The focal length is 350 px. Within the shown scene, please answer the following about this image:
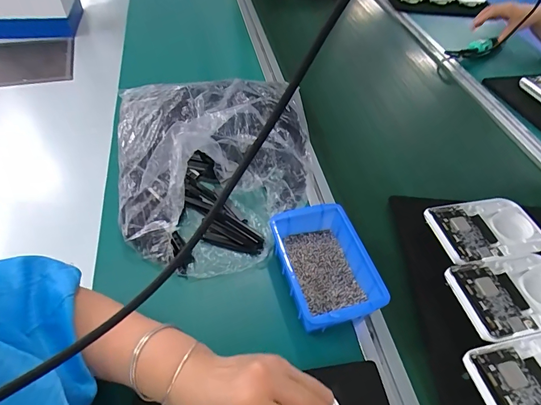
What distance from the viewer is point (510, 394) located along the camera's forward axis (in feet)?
1.179

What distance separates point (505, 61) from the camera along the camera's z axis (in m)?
0.890

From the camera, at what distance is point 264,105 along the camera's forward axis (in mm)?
569

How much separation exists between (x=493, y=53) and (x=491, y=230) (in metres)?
0.602

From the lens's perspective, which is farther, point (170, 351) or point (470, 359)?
point (470, 359)

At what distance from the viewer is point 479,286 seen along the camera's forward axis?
1.439 ft

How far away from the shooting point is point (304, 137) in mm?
571

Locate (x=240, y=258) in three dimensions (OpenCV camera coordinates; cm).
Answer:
(-3.8, 7.2, 45.5)

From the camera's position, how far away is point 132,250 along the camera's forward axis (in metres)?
0.450

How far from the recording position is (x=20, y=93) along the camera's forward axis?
2238 mm

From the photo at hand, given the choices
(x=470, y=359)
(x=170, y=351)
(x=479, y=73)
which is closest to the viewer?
(x=170, y=351)

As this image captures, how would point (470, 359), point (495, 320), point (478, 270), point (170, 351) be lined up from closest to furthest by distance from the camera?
point (170, 351) → point (470, 359) → point (495, 320) → point (478, 270)

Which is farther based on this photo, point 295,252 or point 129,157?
point 129,157

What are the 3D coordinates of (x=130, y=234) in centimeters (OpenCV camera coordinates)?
(-17.6, 4.1, 44.3)

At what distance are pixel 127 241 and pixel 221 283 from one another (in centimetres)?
12.9

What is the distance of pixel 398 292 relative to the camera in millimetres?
442

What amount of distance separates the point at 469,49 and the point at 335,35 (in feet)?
1.059

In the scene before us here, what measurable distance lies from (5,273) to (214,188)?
0.292 metres

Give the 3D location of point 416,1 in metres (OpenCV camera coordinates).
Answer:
(0.439, -0.606, 1.061)

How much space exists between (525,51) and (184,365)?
1.069m

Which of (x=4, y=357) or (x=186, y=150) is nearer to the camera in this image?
(x=4, y=357)

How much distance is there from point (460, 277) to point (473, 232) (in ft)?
0.287

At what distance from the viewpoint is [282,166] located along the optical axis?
1.720 ft
